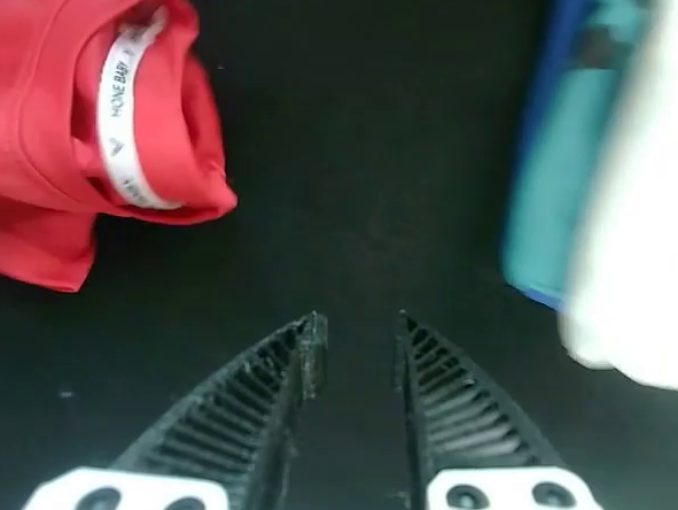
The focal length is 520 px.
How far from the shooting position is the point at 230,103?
25.3 centimetres

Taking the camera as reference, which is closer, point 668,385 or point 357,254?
point 668,385

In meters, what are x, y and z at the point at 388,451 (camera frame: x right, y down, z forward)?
(0.023, 0.093, 0.250)

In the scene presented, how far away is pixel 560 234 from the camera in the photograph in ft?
0.701

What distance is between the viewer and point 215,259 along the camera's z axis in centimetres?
25.1

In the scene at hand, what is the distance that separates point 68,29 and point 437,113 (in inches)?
6.32

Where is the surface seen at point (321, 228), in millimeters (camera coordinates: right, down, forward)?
(-8, -13, 251)

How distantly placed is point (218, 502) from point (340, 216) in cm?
18.6

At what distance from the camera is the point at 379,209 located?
25.2cm

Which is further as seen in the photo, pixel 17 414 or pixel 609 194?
pixel 17 414

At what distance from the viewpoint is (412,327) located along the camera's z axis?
5.07 inches

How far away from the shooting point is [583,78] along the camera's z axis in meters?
0.224

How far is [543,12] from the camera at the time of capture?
255mm

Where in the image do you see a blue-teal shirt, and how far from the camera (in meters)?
(553, 162), 0.222 meters

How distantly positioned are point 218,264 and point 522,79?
173 mm

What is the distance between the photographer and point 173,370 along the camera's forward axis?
0.249 metres

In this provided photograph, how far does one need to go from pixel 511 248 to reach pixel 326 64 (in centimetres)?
12.4
